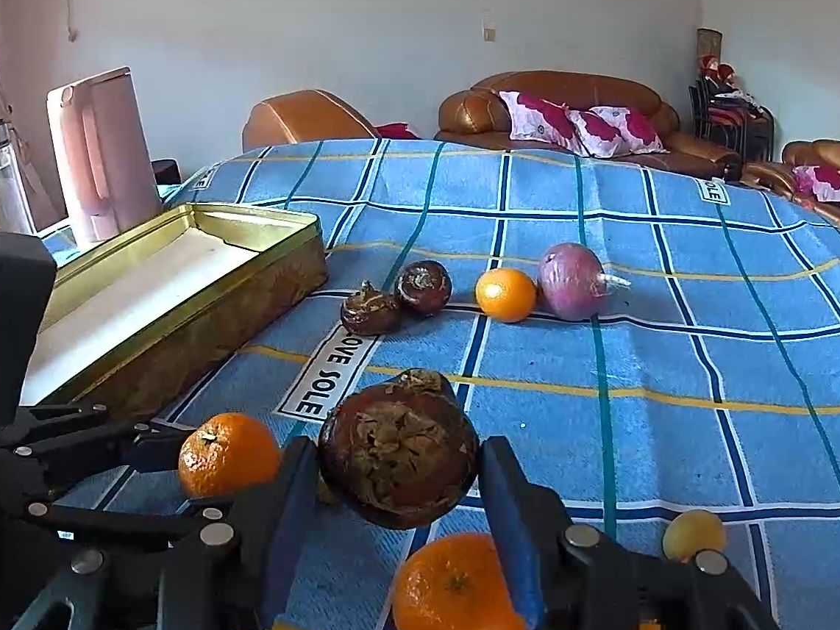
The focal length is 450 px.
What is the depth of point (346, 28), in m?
2.18
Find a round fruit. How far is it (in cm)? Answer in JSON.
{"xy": [453, 606], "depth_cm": 11.6}
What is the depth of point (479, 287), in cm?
29.8
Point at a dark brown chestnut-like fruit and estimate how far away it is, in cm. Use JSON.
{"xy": [399, 443], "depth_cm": 10.9}
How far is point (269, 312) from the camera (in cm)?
31.3
